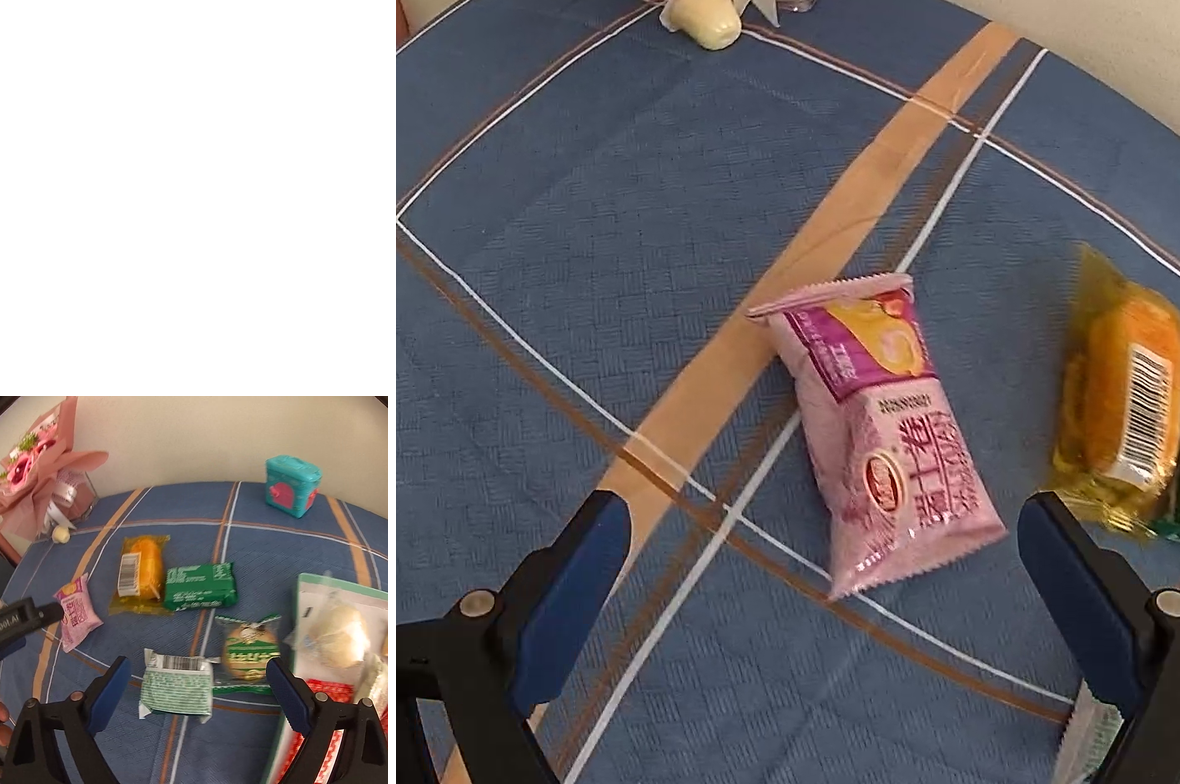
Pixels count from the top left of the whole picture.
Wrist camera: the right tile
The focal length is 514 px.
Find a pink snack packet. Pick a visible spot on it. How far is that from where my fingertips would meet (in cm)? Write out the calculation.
Where the fingertips would meet: pixel (820, 490), depth: about 13.1 cm
Pink snack packet: pixel (881, 417), depth: about 14.8 cm
Forward = object depth - fingertip depth = 14.8 - 13.1 = 1.7 cm
Right of the fingertips: about 1.8 cm
Down from the fingertips: about -1.7 cm
Distance = sqrt(forward^2 + right^2 + down^2) = sqrt(1.7^2 + 1.8^2 + (-1.7)^2) = 3.0 cm
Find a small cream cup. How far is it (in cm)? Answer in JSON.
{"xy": [702, 12], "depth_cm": 24.2}
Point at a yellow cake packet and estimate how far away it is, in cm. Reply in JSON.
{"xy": [1124, 392], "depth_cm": 16.1}
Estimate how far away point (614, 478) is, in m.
0.17
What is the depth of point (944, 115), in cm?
25.6
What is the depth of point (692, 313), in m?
0.19
